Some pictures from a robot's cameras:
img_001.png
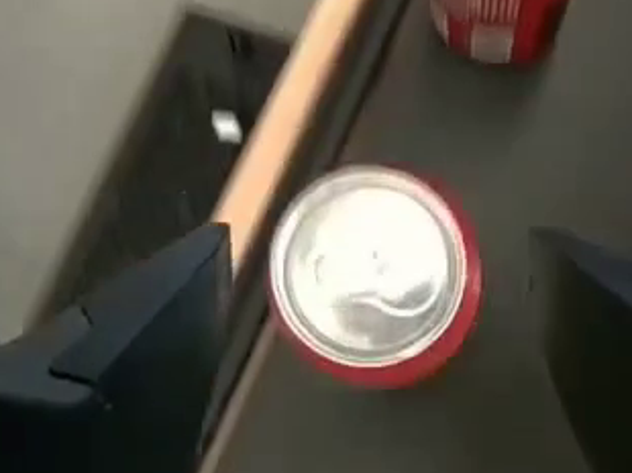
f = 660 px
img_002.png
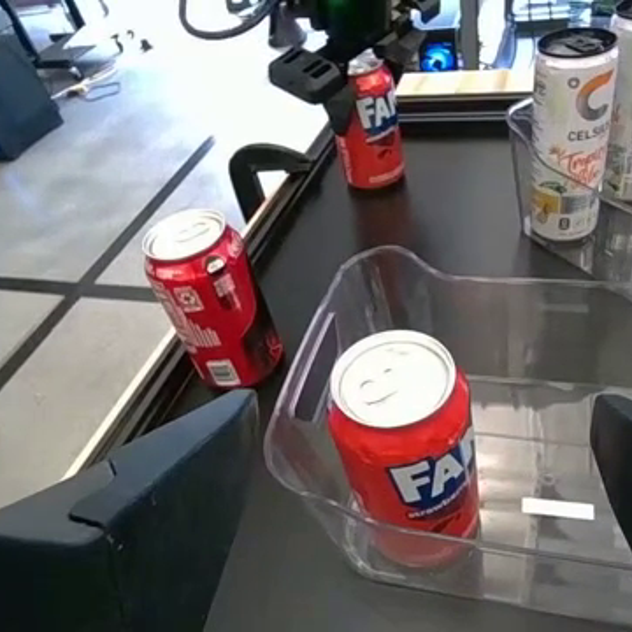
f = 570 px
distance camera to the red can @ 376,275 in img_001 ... 19.5 cm
